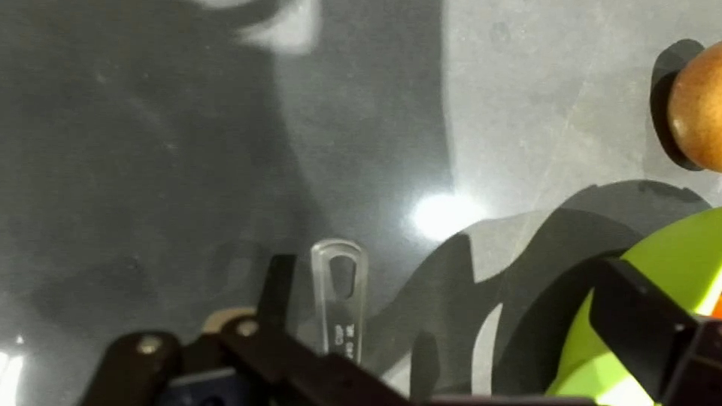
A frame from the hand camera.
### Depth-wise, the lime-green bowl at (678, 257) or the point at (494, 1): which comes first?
The lime-green bowl at (678, 257)

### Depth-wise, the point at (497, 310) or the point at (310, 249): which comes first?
The point at (310, 249)

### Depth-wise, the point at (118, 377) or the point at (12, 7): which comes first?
The point at (118, 377)

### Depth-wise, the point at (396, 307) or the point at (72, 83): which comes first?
The point at (72, 83)

